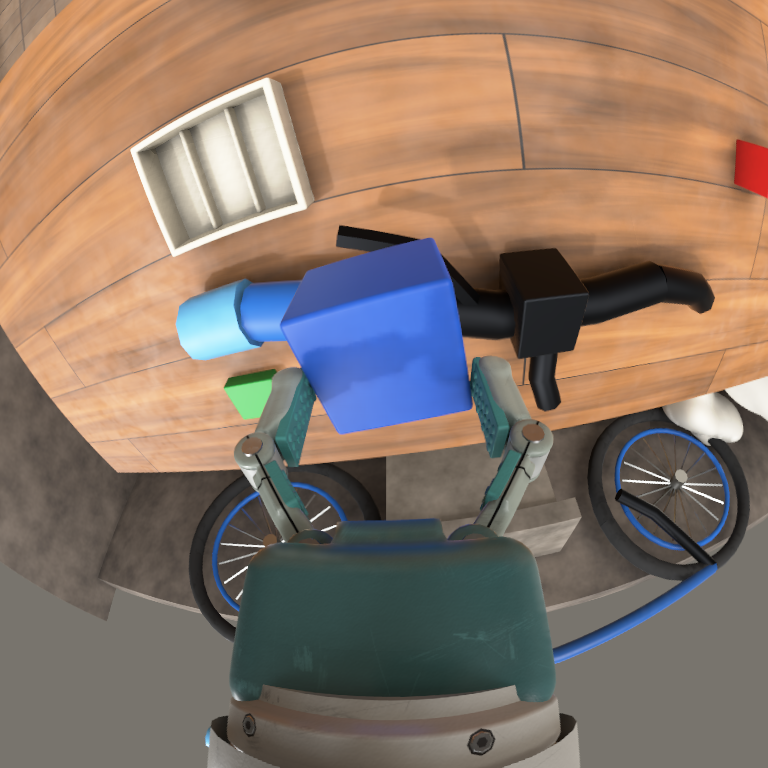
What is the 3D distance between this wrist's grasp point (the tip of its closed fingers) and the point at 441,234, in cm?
17.6

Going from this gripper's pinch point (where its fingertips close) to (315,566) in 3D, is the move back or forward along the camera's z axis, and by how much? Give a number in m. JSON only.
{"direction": "back", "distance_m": 0.067}

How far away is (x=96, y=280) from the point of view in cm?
25.4

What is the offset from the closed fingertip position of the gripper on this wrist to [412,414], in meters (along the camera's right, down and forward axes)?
(0.008, 0.011, 0.007)

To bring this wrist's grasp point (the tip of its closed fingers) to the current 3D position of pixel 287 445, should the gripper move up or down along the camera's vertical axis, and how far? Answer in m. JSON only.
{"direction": "down", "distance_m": 0.018}

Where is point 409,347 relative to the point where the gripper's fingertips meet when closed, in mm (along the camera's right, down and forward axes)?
(6, -12, -13)

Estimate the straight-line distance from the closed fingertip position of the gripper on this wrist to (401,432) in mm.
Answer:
282

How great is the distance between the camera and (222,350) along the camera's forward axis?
0.252 meters

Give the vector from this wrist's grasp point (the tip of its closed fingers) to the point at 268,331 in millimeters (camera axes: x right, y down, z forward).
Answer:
(-89, -40, 123)

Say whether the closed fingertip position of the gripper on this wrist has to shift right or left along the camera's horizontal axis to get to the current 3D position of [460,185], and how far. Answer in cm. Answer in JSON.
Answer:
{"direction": "right", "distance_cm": 5.4}

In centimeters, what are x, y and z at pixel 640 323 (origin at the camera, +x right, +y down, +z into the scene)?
(27.4, -6.5, 28.7)

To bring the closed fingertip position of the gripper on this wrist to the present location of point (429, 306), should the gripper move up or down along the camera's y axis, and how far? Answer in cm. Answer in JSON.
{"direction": "up", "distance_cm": 2.3}

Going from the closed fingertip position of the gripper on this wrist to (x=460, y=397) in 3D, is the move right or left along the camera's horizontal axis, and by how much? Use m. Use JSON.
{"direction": "right", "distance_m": 0.025}

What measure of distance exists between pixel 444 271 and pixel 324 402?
2.47 inches

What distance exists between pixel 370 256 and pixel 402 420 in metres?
0.064

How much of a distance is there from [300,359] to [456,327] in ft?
0.169

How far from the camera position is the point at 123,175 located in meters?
0.191

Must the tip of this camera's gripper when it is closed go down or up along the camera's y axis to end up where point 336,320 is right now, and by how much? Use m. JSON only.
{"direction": "up", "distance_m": 0.020}

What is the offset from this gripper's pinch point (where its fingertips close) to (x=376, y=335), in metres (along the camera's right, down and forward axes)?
(-0.005, -0.016, -0.016)

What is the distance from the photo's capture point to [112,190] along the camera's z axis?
198 mm
